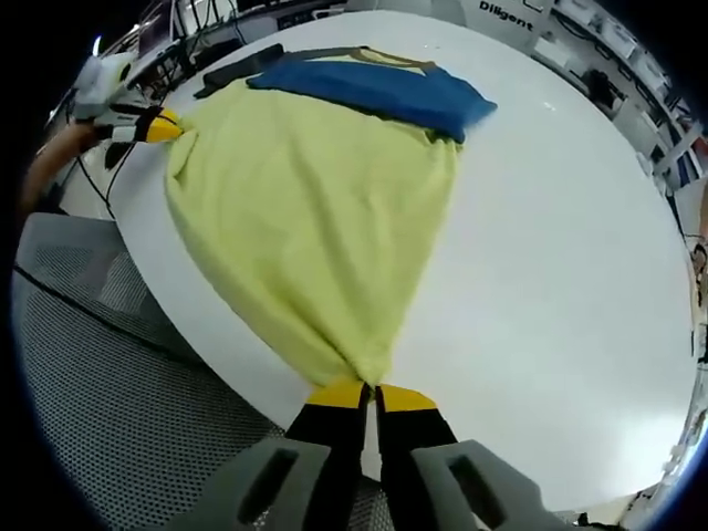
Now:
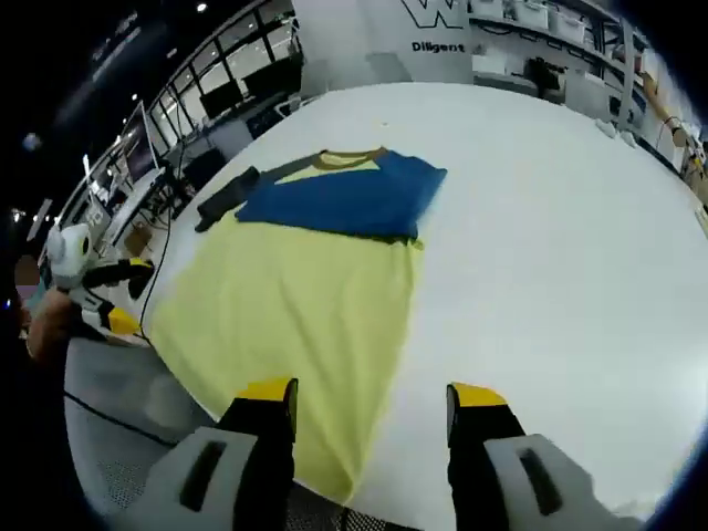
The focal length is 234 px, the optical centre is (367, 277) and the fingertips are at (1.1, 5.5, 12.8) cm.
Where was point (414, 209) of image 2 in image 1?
[461, 118]
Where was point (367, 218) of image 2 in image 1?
[409, 104]
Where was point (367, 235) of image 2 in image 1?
[405, 120]
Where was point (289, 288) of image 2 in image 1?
[303, 149]
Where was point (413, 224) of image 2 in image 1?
[459, 128]
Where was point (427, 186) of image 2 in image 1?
[476, 107]
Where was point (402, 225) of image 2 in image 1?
[447, 123]
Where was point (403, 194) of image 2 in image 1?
[450, 102]
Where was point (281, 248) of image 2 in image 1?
[298, 114]
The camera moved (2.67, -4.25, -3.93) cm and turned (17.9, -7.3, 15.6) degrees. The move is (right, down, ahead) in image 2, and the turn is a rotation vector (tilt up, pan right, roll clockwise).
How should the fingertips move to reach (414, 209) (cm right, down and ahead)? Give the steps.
Same point in image 1: (461, 118)
Lens distortion: too large to triangulate
Depth ≈ 24.8 cm
Right of the camera ≈ 5.2 cm
Down from the camera ≈ -7.5 cm
Offset = (right, down, depth) - fingertips = (5.2, -7.5, 24.8) - (1.1, 5.5, 12.8) = (4.1, -13.0, 12.0) cm
Would the fingertips close on that exact spot? no
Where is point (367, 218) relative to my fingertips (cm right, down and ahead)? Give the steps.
Same point in image 1: (409, 104)
Lens distortion: too large to triangulate
Depth ≈ 25.6 cm
Right of the camera ≈ 0.1 cm
Down from the camera ≈ -6.6 cm
Offset = (right, down, depth) - fingertips = (0.1, -6.6, 25.6) - (1.1, 5.5, 12.8) = (-1.0, -12.1, 12.8) cm
Would the fingertips close on that exact spot? no
